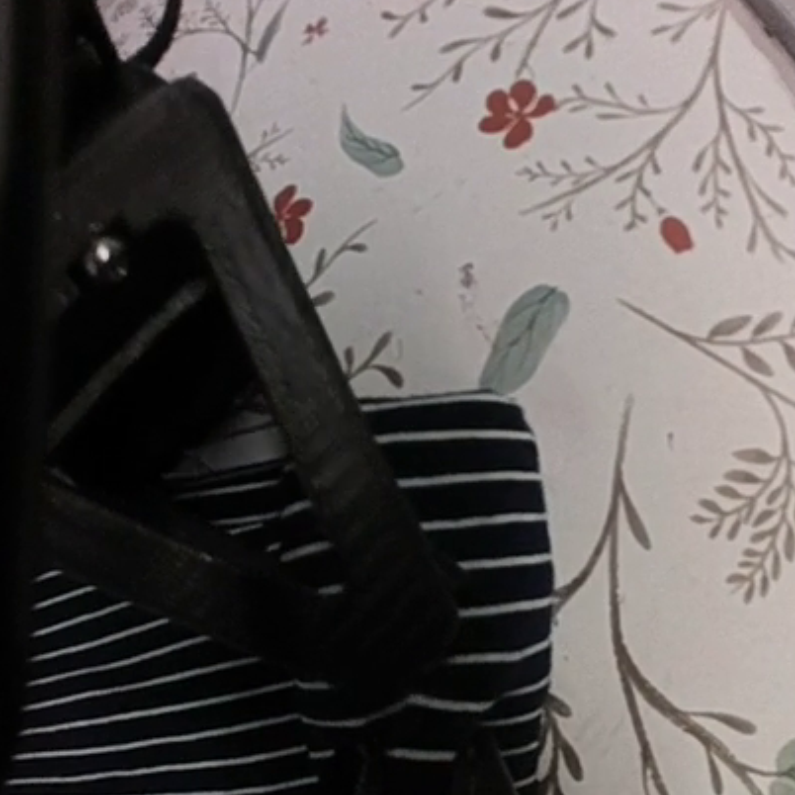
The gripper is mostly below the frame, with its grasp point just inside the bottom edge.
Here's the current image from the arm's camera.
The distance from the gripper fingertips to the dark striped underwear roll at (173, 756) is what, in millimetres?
~68 millimetres
